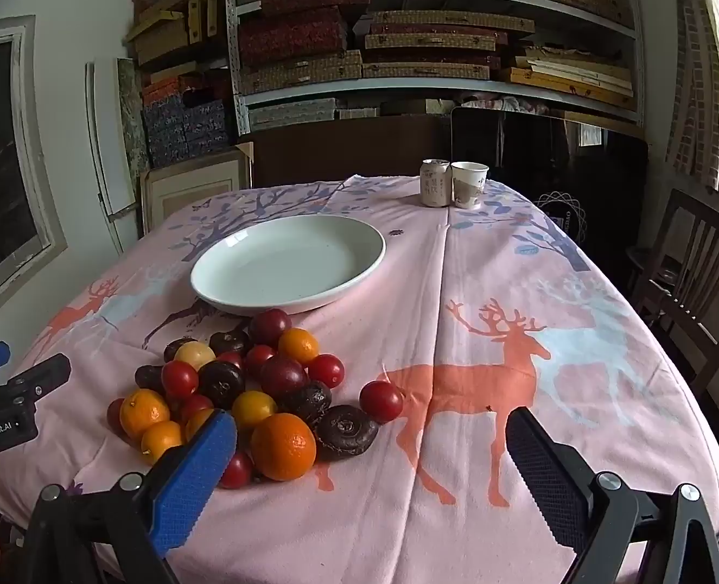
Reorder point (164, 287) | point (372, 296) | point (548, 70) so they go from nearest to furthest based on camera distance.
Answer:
point (372, 296) → point (164, 287) → point (548, 70)

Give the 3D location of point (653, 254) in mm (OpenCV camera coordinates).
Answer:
(792, -123, 645)

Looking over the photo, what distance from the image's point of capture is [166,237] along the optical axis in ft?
2.09

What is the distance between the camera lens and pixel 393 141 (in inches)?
50.98

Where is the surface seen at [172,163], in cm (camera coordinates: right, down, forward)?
(-97.1, -68.6, 145.8)

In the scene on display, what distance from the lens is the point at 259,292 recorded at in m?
0.40

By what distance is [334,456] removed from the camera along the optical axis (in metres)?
0.21

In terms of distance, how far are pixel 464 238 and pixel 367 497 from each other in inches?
16.34

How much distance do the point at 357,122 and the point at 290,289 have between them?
3.731 feet

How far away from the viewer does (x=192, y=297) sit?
42.2cm

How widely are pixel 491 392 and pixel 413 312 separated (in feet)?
0.42

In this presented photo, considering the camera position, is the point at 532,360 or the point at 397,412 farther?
the point at 532,360

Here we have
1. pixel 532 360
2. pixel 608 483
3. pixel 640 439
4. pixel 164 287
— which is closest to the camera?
pixel 608 483

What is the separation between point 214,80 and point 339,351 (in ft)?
6.22

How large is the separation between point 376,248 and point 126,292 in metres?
0.41

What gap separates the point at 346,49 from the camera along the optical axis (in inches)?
44.01

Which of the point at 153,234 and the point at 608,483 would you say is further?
the point at 153,234

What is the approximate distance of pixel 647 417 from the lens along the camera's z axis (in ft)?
0.60

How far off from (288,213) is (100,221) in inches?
48.95

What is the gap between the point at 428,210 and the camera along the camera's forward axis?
0.62 meters

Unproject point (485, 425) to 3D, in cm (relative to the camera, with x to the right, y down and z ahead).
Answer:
(9.1, 9.6, 21.5)

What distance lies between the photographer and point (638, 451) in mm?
163

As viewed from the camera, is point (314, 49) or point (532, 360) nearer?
point (532, 360)
